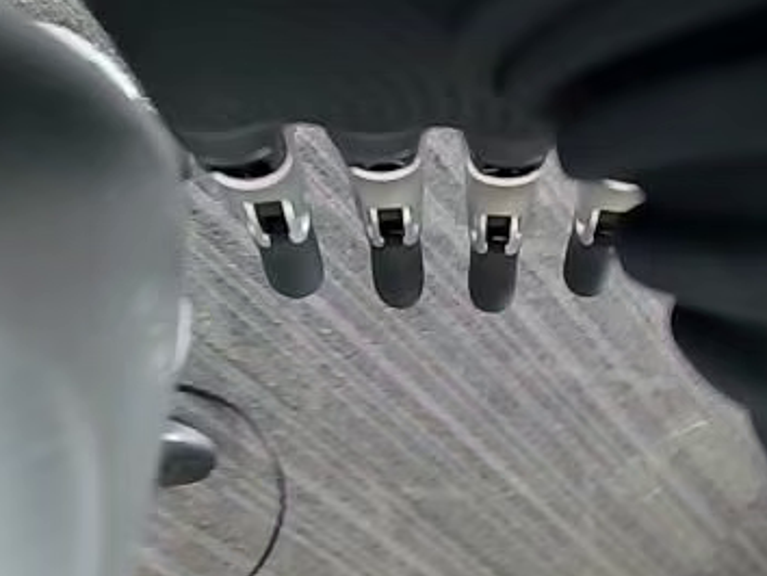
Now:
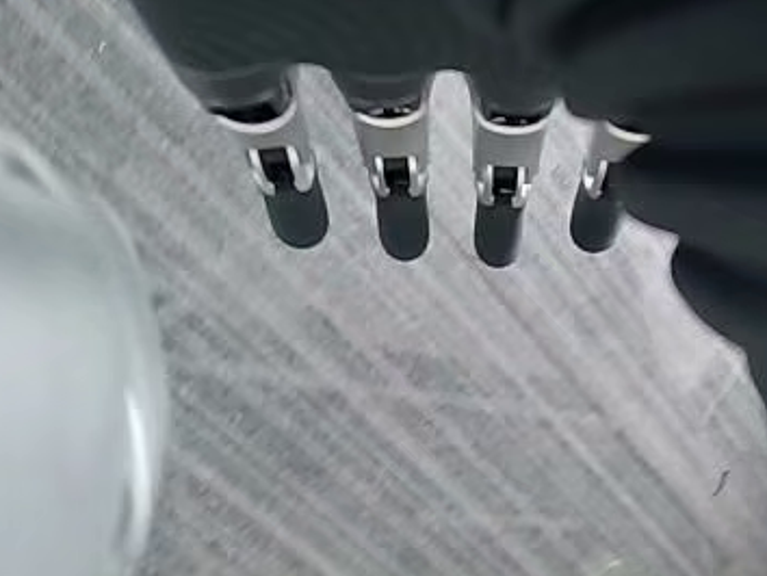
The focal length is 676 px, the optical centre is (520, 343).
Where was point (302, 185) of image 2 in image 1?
moved
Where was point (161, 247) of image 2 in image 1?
hidden
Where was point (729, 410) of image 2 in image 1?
out of view
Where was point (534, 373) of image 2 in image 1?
hidden
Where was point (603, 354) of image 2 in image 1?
hidden
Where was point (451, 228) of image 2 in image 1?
hidden
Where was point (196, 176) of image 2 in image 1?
out of view
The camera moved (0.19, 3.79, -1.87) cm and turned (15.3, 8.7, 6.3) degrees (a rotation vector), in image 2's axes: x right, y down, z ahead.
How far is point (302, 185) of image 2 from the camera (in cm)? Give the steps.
Match in image 1: it moved, so can't triangulate
Depth by eye ≈ 17.9 cm
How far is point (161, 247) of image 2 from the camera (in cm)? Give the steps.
Match in image 1: hidden, so can't triangulate
Depth by eye ≈ 59.1 cm
